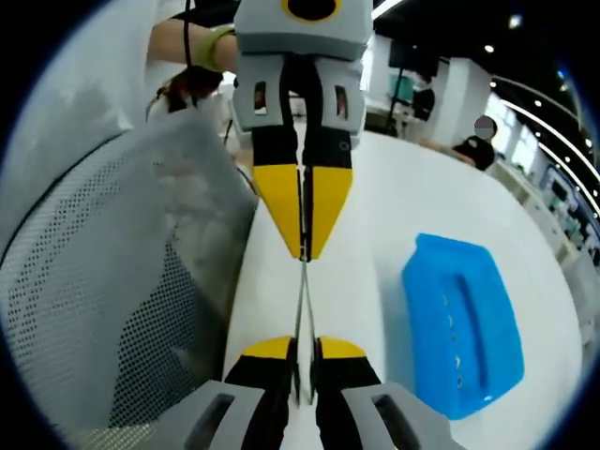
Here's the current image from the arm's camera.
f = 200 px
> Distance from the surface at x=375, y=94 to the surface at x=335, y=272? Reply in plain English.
The distance separating the surface at x=335, y=272 and the surface at x=375, y=94 is roughly 396.0cm.
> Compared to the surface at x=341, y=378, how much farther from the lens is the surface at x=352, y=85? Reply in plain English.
From the camera, the surface at x=352, y=85 is more distant than the surface at x=341, y=378 by 2.6cm.
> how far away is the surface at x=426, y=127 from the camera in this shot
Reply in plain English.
The camera depth at the surface at x=426, y=127 is 294.3cm.
